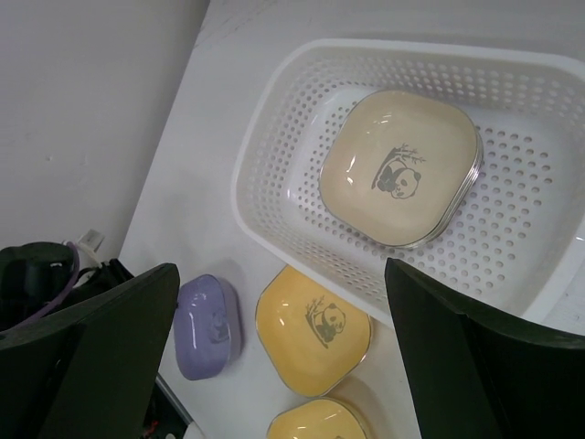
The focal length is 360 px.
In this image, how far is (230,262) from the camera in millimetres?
559

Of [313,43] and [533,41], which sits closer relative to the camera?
[533,41]

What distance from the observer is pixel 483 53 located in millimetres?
289

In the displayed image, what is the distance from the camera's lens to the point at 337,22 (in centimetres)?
49.7

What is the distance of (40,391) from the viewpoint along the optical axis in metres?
0.069

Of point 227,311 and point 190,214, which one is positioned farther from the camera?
point 190,214

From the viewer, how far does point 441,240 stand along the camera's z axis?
1.207ft

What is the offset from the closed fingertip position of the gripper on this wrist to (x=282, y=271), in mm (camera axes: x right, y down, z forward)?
(-9, 42, 300)

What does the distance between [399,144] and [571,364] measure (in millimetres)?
359

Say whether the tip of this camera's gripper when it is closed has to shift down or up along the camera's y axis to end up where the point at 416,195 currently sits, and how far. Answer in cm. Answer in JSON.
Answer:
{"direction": "up", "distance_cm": 4.7}

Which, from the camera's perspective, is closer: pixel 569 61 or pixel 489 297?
pixel 569 61

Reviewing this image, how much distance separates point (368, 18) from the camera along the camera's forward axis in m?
0.467

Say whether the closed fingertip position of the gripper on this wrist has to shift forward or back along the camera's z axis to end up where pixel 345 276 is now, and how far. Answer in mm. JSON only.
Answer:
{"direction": "forward", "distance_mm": 222}

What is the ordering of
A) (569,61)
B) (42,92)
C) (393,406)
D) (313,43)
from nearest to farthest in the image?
(569,61), (393,406), (313,43), (42,92)

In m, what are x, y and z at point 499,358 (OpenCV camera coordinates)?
(0.038, 0.025, 0.067)

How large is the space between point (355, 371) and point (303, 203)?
216 mm

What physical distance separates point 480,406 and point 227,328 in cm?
49.2

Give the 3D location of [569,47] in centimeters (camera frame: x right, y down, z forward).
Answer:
(25.1, -16.0, 32.6)

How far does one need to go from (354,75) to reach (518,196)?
22.4cm

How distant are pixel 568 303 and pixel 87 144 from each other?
775mm

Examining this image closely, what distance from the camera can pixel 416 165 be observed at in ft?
1.223

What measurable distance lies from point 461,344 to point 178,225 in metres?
0.627

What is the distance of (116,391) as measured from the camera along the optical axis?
0.319 ft

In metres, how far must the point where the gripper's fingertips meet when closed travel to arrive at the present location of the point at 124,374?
0.068

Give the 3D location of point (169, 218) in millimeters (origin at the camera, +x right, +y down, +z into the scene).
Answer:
(-235, -7, 680)

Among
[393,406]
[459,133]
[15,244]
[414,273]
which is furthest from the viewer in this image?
[15,244]

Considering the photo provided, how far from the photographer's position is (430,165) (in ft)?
1.181
